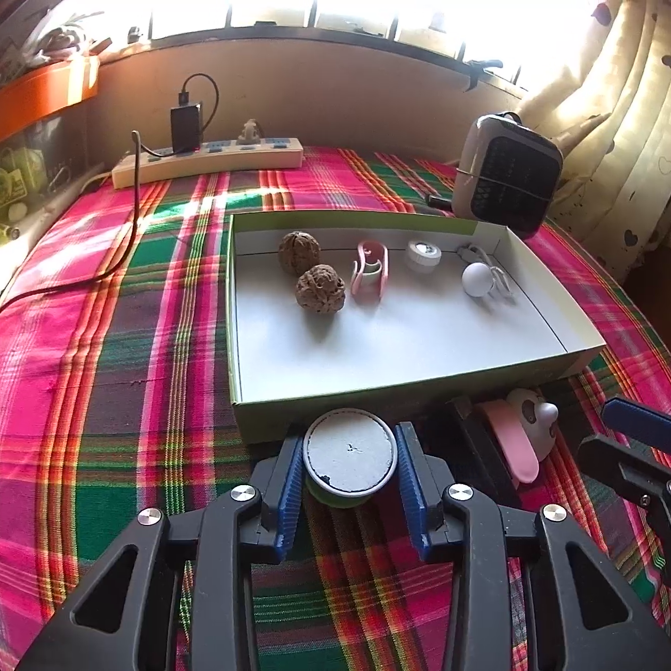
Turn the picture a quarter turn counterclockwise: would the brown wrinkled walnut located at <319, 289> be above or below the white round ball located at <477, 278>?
below

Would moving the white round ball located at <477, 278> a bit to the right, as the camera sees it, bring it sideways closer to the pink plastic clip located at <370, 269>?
no

